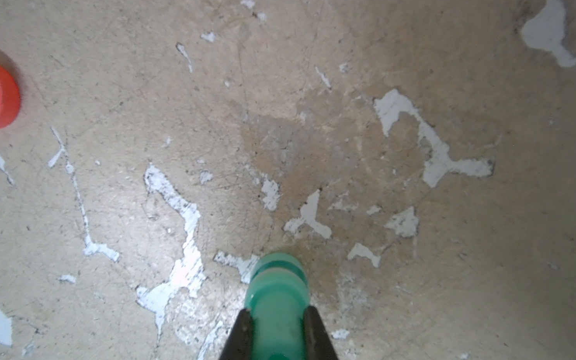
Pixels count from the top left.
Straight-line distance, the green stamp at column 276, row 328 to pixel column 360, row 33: 109 mm.
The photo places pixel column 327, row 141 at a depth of 115 mm.
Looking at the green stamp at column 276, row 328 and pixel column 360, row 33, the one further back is pixel column 360, row 33.
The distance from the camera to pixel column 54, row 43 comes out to 98 mm.
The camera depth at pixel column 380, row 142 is 118 mm.
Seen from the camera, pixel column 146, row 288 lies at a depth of 119 mm.
